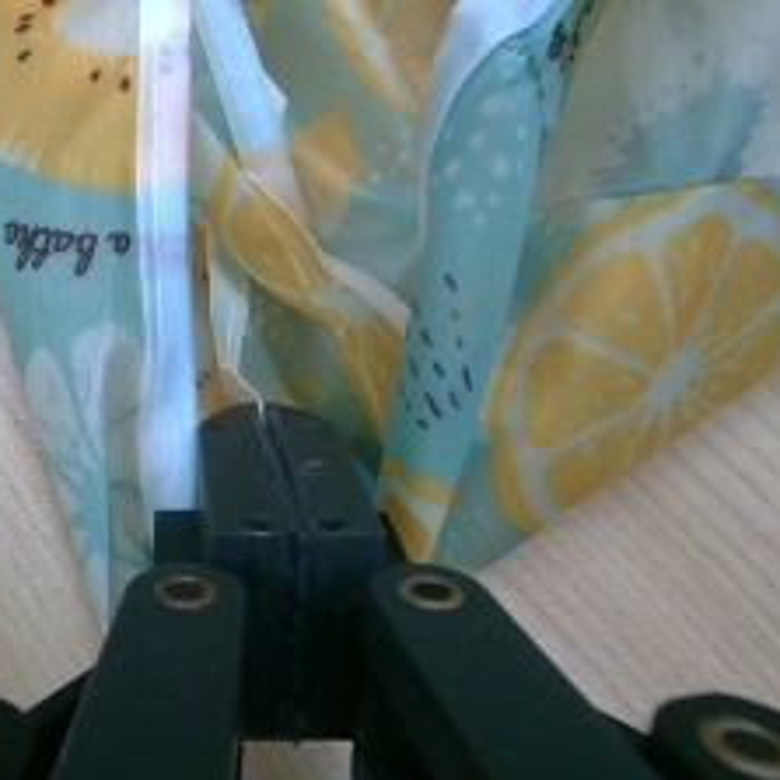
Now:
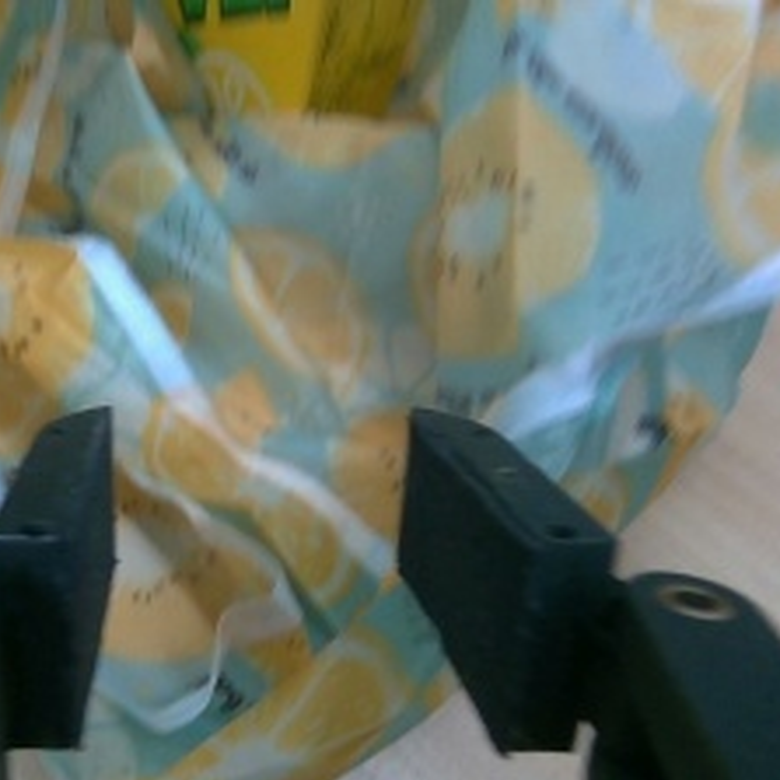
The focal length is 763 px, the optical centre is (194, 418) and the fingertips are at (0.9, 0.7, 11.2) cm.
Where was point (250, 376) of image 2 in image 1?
[336, 119]
